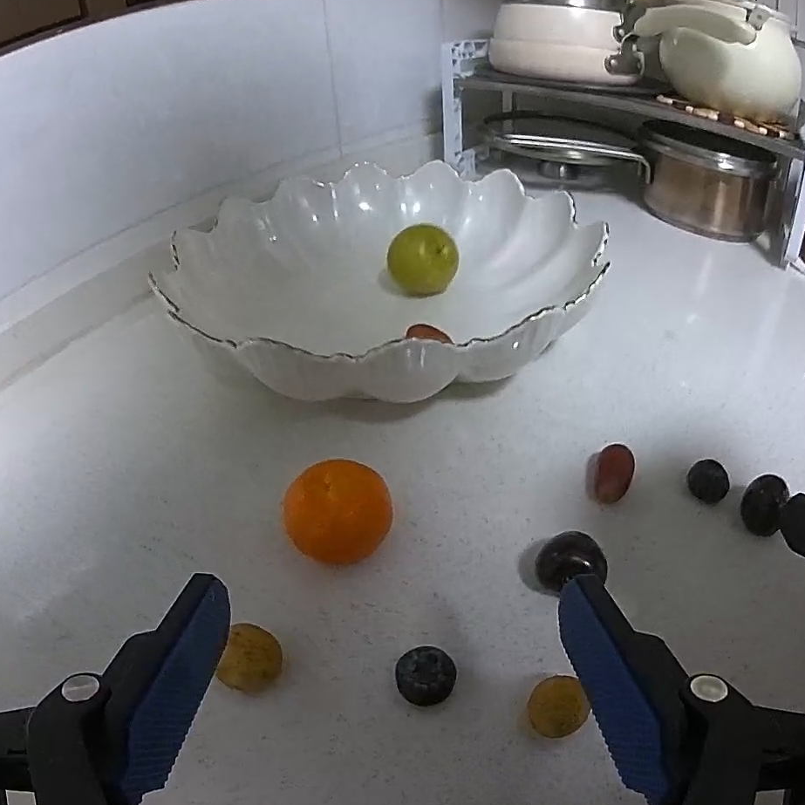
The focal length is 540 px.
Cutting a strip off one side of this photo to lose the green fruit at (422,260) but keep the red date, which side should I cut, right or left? Left
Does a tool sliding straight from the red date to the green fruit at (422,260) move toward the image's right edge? No
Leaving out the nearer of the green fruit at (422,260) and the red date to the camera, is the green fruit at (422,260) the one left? Yes
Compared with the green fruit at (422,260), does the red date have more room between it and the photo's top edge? Yes
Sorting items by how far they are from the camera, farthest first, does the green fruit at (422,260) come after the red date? No
